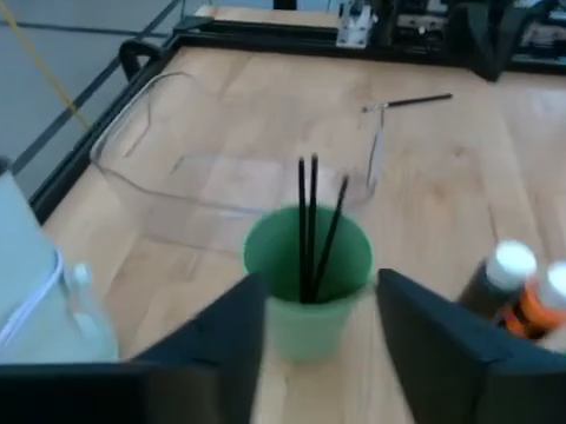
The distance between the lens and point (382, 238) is 40.3 centimeters.
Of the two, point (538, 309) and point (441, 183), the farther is point (441, 183).
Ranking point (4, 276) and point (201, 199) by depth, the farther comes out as point (201, 199).
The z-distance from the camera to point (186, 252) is 39.6 centimeters.
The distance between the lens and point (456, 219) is 41.9 centimeters.
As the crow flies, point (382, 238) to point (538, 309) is 16.1 centimeters.
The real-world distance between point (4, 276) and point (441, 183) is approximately 42.8 centimeters.
